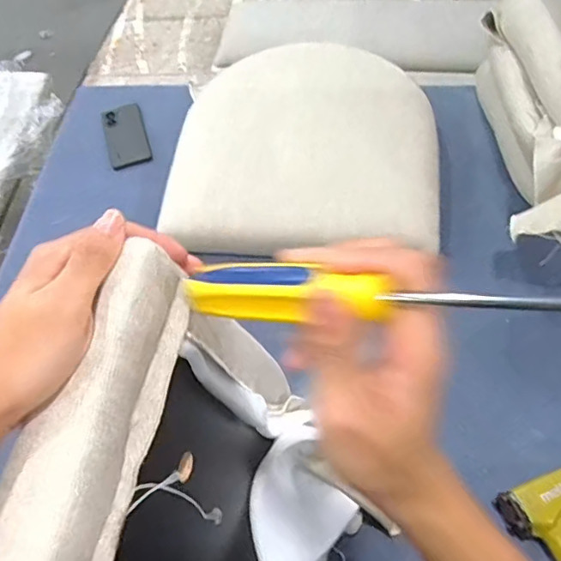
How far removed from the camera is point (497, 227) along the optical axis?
87.3 cm

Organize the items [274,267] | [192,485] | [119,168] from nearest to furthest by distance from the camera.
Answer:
[274,267] → [192,485] → [119,168]

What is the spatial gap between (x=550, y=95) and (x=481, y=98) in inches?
8.61

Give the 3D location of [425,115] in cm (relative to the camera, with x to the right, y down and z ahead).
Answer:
(24.7, -28.3, 91.4)

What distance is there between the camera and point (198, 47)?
2361 millimetres

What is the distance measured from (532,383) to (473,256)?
21.3 centimetres

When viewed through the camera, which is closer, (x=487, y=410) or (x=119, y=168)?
(x=487, y=410)

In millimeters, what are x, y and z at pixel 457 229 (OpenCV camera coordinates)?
(293, -85, 885)

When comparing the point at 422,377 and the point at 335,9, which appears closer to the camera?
the point at 422,377

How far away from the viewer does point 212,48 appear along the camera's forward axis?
234.1 centimetres

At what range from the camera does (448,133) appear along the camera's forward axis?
99.8 cm

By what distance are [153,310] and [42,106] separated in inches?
39.85

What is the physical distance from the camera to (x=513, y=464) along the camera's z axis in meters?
0.680

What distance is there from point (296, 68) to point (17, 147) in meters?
0.584

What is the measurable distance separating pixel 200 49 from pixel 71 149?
1.534m

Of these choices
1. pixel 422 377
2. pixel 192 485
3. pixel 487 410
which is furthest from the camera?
pixel 487 410

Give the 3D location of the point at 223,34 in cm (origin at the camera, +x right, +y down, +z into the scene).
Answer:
(-24.7, -106.6, 231.5)

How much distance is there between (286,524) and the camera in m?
0.493

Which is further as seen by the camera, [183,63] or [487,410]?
[183,63]

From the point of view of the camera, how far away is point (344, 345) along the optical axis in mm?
248

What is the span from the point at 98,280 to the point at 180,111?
2.777 ft

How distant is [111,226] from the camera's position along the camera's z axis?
0.302 metres

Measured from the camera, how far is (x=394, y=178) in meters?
0.869
